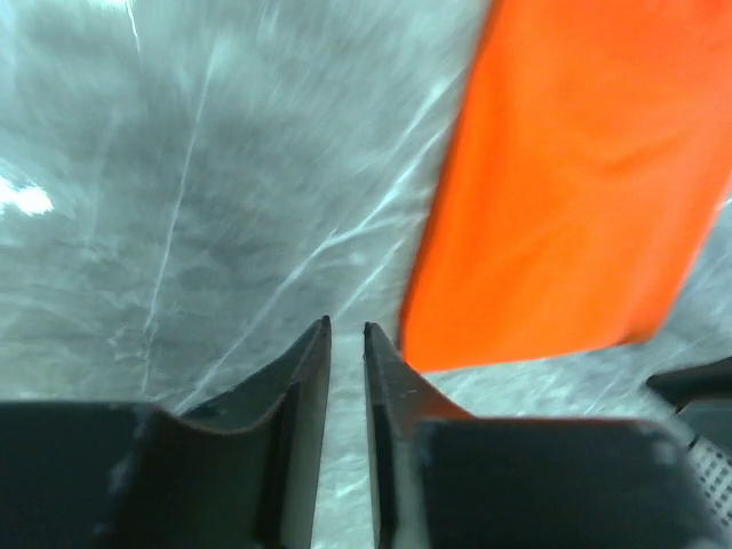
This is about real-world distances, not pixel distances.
The Euclidean distance from the spot at pixel (422, 200) to the spot at pixel (410, 251) measures 2.3 cm.
The spot at pixel (329, 453) and the spot at pixel (162, 169) are 15.8 cm apart.
From the viewpoint of this photo, the spot at pixel (349, 288) is 19.1 cm away.
The spot at pixel (410, 251) is at a depth of 19.9 cm.
A string stretched from the spot at pixel (349, 288) to the spot at pixel (556, 451) would measure 16.0 cm.
The depth at the spot at pixel (556, 451) is 3.2 cm.
Along the camera's viewing axis, the spot at pixel (422, 200) is 19.1 cm out.
